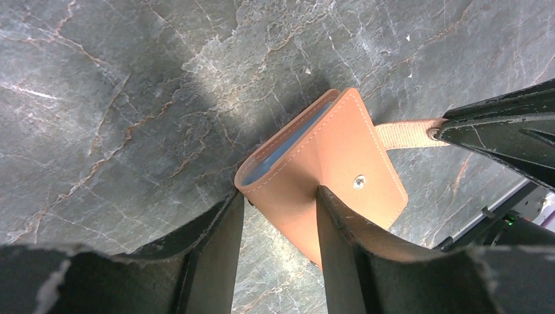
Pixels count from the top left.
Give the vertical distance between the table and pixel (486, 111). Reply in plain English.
Its height is 55 mm.

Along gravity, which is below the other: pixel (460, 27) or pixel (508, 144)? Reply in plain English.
It's pixel (460, 27).

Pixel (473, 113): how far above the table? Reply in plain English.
Its height is 50 mm.

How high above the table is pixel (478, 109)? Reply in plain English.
It's 50 mm up.

